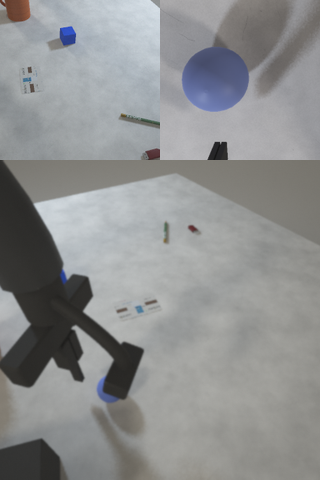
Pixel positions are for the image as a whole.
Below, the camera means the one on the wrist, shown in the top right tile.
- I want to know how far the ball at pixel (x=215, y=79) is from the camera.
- It's 0.100 metres away.
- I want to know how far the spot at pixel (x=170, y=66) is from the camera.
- It's 0.144 metres away.
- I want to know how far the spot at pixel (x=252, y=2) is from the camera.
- It's 0.118 metres away.
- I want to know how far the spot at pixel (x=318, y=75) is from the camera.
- It's 0.128 metres away.
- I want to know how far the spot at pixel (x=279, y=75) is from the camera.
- It's 0.133 metres away.
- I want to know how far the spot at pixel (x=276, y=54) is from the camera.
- It's 0.128 metres away.
